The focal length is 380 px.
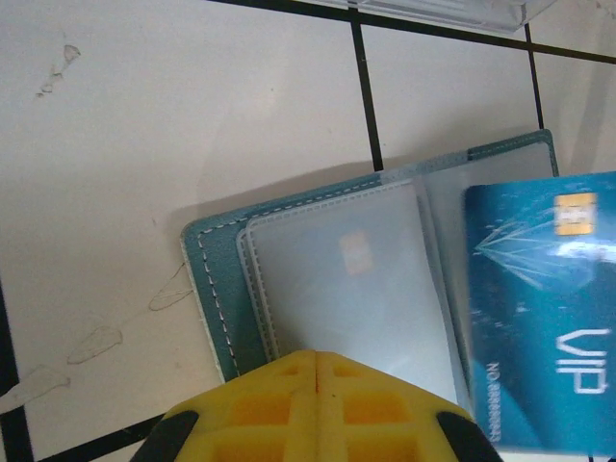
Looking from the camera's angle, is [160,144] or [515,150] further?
[515,150]

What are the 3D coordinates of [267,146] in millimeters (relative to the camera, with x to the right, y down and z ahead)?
(-10, -23, 100)

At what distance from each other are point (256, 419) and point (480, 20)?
0.16 m

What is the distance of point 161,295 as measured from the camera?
85mm

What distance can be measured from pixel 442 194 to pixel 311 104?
0.159ft

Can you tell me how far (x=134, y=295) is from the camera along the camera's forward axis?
0.271 ft

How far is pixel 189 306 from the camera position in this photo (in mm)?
88

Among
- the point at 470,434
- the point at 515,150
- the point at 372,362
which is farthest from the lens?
the point at 515,150

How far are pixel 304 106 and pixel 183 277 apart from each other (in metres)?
0.06

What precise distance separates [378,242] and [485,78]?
92 millimetres

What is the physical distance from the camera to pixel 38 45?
0.08m

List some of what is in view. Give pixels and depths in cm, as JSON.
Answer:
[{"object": "open card holder", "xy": [217, 270], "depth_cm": 8.8}]

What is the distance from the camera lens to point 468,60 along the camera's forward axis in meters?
0.14

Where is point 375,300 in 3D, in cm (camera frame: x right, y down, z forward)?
(1.9, 1.9, 10.6)

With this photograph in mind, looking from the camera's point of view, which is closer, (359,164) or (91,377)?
(91,377)

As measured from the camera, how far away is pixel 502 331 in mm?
112

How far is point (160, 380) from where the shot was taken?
0.276 ft

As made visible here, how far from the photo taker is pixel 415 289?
11.3cm
